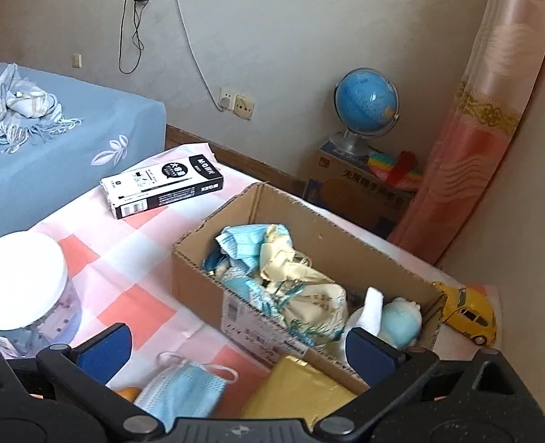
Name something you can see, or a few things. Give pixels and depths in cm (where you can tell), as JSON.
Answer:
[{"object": "pale blue plush", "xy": [401, 322], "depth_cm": 27.9}, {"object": "cream cloth bag", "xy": [310, 298], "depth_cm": 28.4}, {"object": "blue face mask", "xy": [184, 392], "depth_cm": 21.1}, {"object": "yellow toy car", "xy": [468, 314], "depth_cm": 33.2}, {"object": "white-lidded clear jar", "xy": [14, 289]}, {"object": "black-and-white pen box", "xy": [162, 188], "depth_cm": 40.2}]

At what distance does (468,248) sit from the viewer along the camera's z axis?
668 mm

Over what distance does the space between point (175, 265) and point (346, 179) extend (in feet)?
2.778

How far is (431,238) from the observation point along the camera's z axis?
80.9 centimetres

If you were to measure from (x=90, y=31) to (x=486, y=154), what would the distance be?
1885 mm

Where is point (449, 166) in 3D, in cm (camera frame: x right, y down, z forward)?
(41.4, -13.4, 69.5)

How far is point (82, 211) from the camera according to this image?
1.216ft

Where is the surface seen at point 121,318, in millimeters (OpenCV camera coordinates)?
(-140, 89, 277)

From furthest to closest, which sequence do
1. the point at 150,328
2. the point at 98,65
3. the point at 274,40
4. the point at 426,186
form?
the point at 98,65 > the point at 274,40 > the point at 426,186 > the point at 150,328

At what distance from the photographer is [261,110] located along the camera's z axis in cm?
131.4

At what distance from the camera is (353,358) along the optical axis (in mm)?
114

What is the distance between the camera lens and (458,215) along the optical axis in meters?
0.751

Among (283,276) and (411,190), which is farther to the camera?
(411,190)

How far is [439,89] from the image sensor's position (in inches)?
37.95

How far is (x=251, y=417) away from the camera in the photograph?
0.598ft

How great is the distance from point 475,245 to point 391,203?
0.380 meters

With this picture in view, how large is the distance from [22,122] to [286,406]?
84.4 cm

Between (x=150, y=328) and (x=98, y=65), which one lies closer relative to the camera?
(x=150, y=328)
